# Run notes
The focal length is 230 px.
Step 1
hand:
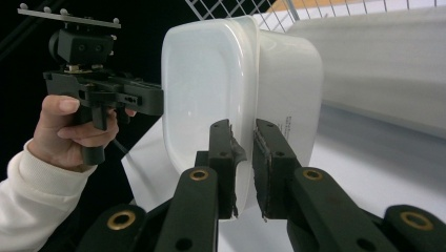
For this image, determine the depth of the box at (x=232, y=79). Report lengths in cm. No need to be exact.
About 11 centimeters
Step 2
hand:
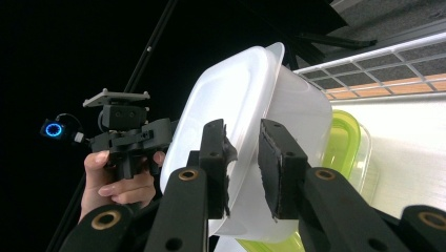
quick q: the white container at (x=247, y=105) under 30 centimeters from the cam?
Yes
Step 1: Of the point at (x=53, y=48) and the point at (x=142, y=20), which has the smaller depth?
The point at (x=53, y=48)
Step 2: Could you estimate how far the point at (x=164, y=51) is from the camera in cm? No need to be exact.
About 113 centimeters
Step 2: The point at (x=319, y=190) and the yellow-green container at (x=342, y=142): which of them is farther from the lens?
The yellow-green container at (x=342, y=142)
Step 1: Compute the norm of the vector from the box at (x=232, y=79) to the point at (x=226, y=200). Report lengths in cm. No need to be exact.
About 6 centimeters
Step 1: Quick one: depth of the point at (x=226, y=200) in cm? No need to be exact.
About 8 centimeters
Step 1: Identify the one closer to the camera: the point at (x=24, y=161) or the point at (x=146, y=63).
The point at (x=24, y=161)
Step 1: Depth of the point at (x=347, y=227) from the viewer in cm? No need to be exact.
About 5 centimeters
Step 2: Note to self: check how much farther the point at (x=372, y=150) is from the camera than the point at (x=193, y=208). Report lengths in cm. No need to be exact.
About 11 centimeters
